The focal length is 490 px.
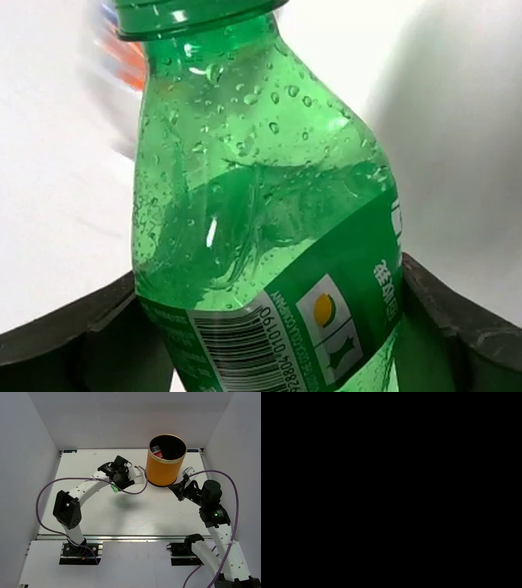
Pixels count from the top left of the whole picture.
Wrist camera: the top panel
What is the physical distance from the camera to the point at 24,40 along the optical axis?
321mm

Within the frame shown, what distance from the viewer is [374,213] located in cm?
10.0

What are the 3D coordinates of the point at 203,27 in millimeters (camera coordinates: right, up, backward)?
(-10, 31, -91)

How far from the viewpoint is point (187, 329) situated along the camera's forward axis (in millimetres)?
97

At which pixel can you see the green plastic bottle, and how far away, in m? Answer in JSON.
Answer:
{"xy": [265, 227], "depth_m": 0.094}

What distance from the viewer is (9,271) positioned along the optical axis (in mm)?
398

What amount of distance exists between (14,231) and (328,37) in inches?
10.84

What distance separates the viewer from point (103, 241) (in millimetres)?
354

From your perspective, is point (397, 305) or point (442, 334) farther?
point (397, 305)

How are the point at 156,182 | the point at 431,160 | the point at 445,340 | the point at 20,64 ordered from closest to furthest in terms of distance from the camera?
the point at 445,340, the point at 156,182, the point at 431,160, the point at 20,64

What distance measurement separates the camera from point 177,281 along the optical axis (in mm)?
97

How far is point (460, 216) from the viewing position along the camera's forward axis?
0.26m

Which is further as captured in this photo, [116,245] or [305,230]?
[116,245]

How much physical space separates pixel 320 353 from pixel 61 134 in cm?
28.6

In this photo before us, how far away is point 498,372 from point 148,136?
0.08 m

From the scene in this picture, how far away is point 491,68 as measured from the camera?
231mm

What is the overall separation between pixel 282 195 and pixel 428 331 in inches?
1.54

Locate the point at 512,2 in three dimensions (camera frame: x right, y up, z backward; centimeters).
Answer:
(11.7, 9.1, -21.9)
